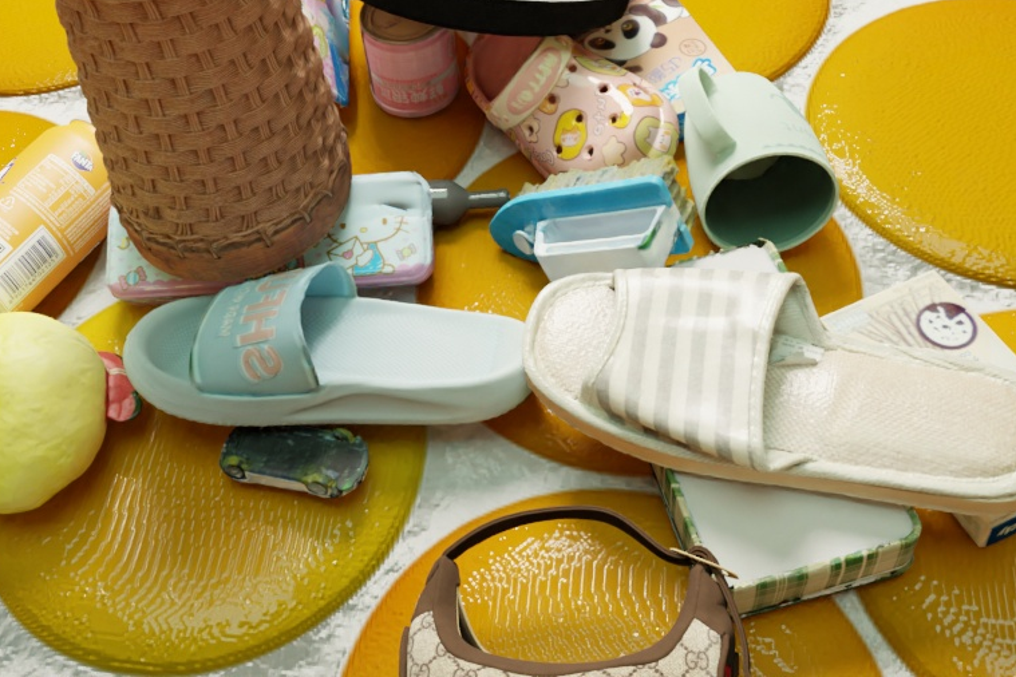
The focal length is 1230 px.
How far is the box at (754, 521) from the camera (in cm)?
68.1
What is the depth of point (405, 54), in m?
0.85
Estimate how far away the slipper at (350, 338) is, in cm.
72.1
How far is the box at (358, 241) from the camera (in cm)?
79.3
